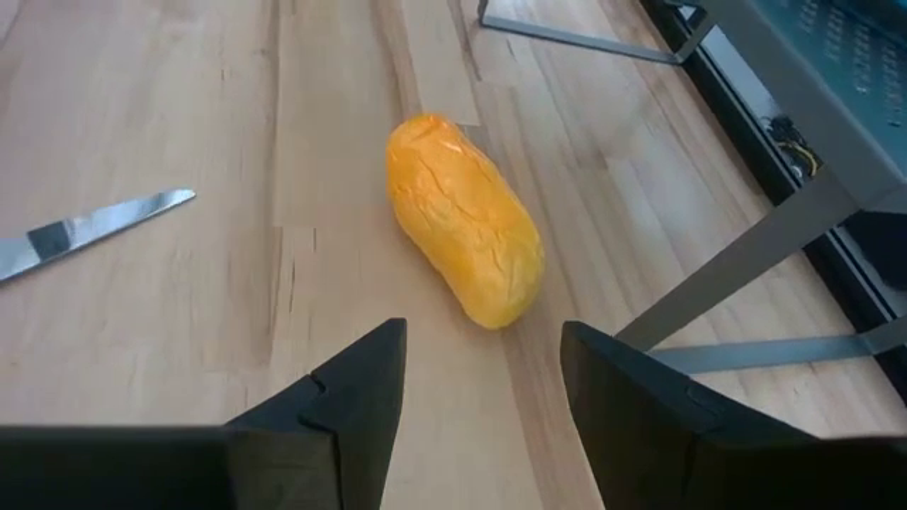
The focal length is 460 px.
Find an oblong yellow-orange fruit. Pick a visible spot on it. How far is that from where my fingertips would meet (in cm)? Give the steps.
Where the fingertips would meet: pixel (493, 337), depth ≈ 10.9 cm
Oblong yellow-orange fruit: pixel (464, 218), depth ≈ 21.3 cm
Ahead = object depth - fingertip depth = 21.3 - 10.9 = 10.4 cm
Right of the fingertips ≈ -0.4 cm
Down from the fingertips ≈ -3.7 cm
Straight-line distance = sqrt(ahead^2 + right^2 + down^2) = sqrt(10.4^2 + (-0.4)^2 + (-3.7)^2) = 11.0 cm
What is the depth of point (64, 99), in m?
0.238
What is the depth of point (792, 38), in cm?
14.9
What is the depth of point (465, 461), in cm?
20.0
